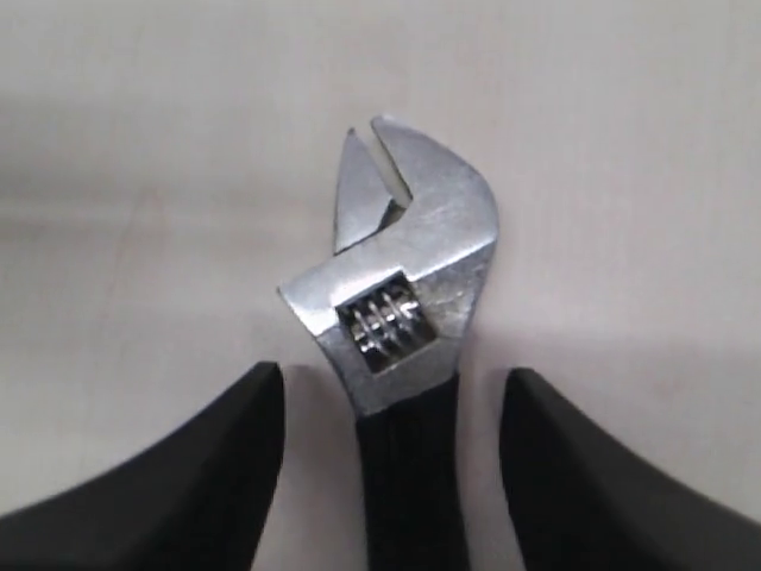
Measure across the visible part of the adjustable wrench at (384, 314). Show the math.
True size ≈ 8.5 cm
Opposite edges: (366, 520), (401, 125)
Apparent size = sqrt((401 - 366)^2 + (520 - 125)^2) = 397 px
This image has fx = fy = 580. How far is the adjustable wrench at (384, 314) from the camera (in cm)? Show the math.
Distance from the camera = focal length * true size / apparent size = 580 * 8.5 / 397 = 12.4 cm
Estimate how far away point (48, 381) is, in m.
0.13
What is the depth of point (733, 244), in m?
0.12
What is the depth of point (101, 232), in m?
0.14
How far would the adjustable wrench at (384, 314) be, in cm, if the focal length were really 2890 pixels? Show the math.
Distance from the camera = focal length * true size / apparent size = 2890 * 8.5 / 397 = 61.9 cm
